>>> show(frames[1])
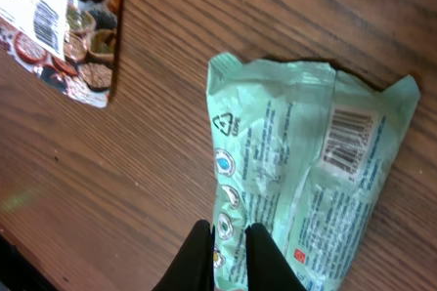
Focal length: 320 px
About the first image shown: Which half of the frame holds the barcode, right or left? Right
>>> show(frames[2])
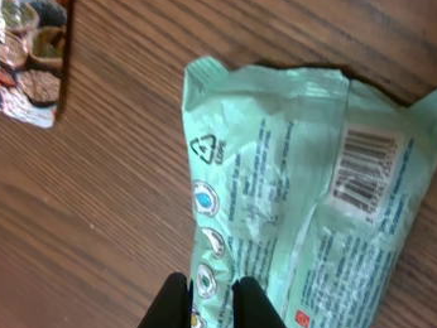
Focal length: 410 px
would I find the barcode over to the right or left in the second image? Right
